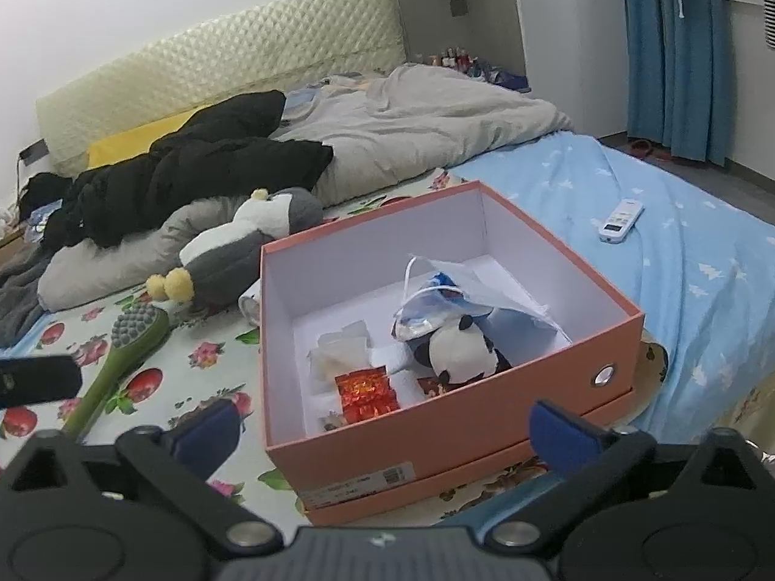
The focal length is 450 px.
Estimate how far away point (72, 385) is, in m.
0.16
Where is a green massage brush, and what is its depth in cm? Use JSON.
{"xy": [128, 352], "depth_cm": 60.3}
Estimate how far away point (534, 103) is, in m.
1.12
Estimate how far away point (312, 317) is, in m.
0.62
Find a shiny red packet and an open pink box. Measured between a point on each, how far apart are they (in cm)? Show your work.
Shiny red packet: at (366, 391), depth ~ 43.4 cm
Open pink box: at (439, 425), depth ~ 31.4 cm
Offset across the image ~ 5.7 cm
Depth offset = 43.4 - 31.4 = 12.0 cm
Distance = sqrt(offset across the image**2 + depth offset**2) = sqrt(5.7**2 + 12.0**2) = 13.3 cm
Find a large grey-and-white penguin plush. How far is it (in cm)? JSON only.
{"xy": [238, 248], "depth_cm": 64.7}
